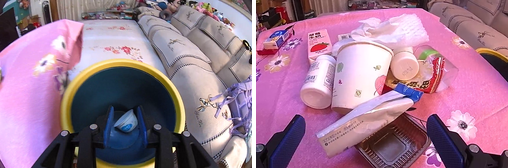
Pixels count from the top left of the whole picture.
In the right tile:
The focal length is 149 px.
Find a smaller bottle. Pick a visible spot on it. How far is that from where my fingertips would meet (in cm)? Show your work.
Where the fingertips would meet: at (363, 114), depth ≈ 13.1 cm
Smaller bottle: at (404, 66), depth ≈ 20.9 cm
Ahead = object depth - fingertip depth = 20.9 - 13.1 = 7.8 cm
Right of the fingertips ≈ 5.9 cm
Down from the fingertips ≈ -4.8 cm
Straight-line distance = √(ahead² + right² + down²) = √(7.8² + 5.9² + (-4.8)²) = 10.9 cm
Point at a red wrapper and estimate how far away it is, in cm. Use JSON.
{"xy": [423, 76], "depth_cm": 20.8}
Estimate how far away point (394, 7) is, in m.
2.256
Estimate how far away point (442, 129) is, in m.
0.082
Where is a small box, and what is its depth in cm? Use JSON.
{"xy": [276, 37], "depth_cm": 36.4}
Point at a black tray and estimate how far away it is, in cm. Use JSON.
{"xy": [391, 148], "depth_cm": 16.1}
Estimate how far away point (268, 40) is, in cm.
35.4
